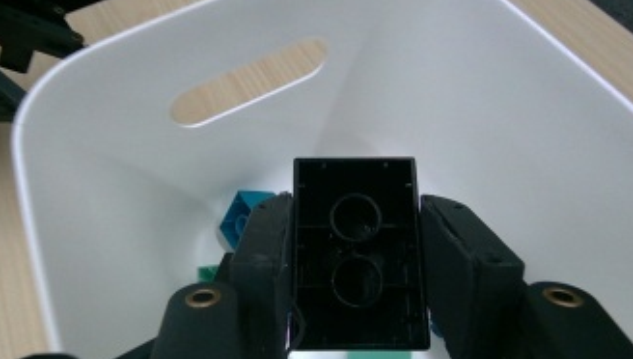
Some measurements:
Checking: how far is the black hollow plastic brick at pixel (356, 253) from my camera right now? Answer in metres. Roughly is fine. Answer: 0.10
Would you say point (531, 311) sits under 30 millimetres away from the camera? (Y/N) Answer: N.
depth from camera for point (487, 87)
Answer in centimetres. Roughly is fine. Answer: 19
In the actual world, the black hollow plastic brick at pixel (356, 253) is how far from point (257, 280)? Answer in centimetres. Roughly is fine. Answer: 3
